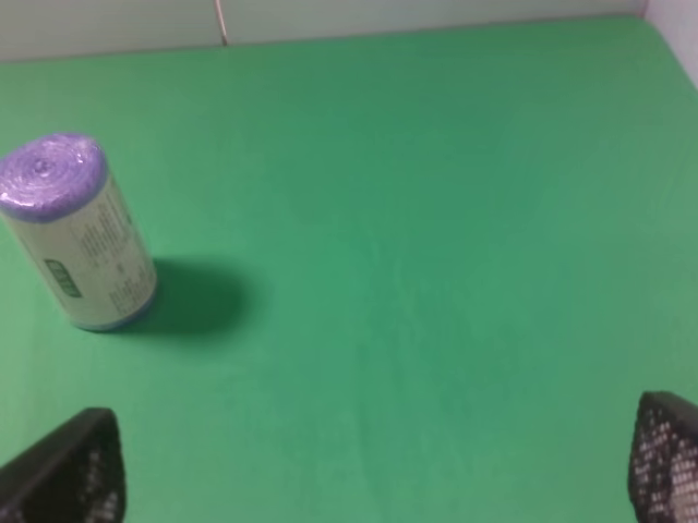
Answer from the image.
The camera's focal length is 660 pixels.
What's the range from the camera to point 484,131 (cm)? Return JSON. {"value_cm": 57.2}
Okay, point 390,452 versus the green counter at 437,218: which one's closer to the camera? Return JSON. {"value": "point 390,452"}
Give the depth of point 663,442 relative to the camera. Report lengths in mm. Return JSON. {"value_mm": 112}
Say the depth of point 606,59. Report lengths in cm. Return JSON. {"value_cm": 63.8}
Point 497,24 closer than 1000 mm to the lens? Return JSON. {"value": true}
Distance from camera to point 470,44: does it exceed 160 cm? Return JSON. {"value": false}
